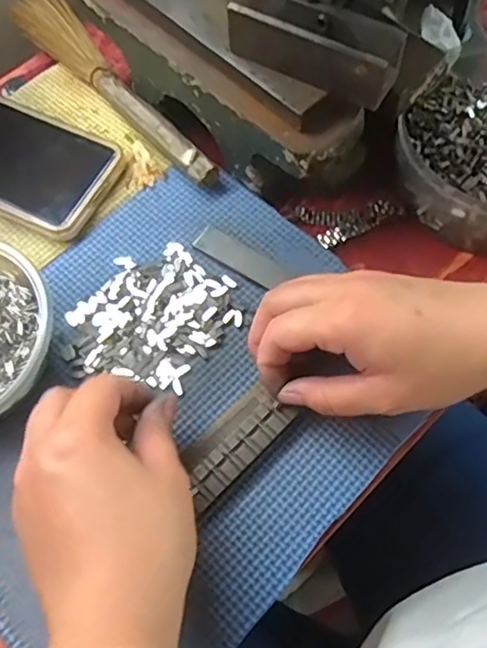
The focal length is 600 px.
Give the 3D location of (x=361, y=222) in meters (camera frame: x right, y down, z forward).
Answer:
(0.077, -0.066, 0.390)

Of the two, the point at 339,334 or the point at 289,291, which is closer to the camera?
the point at 339,334

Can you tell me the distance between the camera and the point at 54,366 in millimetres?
346

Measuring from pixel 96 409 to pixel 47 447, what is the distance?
1.06 inches

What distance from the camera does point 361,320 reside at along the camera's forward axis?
268 millimetres

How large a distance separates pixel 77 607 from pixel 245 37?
290mm

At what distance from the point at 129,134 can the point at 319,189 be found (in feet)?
0.455

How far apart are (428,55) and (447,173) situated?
70 mm

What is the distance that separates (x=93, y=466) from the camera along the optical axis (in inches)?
9.16

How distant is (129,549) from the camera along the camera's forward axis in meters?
0.225

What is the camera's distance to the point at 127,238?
0.387 meters

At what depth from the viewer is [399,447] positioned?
1.042 ft

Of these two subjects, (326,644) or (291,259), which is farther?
(326,644)

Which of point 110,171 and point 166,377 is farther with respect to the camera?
point 110,171

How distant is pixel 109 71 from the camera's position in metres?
0.437

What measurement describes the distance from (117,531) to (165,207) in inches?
9.08

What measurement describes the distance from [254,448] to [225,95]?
200mm

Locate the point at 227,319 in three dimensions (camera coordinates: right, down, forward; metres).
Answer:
(-0.009, -0.002, 0.354)

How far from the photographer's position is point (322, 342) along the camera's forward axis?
279 mm

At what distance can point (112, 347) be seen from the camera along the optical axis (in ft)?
1.132

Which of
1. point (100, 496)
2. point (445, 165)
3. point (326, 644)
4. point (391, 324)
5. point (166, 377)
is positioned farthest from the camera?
point (326, 644)

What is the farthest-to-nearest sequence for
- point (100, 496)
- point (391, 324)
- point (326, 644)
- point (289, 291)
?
1. point (326, 644)
2. point (289, 291)
3. point (391, 324)
4. point (100, 496)

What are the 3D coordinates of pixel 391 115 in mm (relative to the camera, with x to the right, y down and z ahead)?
(87, -122, 354)
